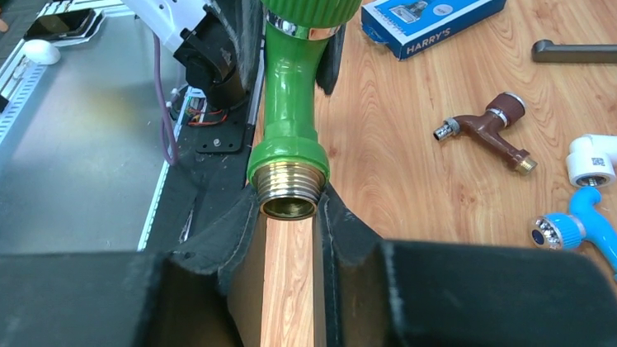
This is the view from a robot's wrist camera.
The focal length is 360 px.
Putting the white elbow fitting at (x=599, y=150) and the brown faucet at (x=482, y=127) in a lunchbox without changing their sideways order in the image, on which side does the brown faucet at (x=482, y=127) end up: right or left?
Left
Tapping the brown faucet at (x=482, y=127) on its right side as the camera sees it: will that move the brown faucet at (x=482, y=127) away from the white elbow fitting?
Yes
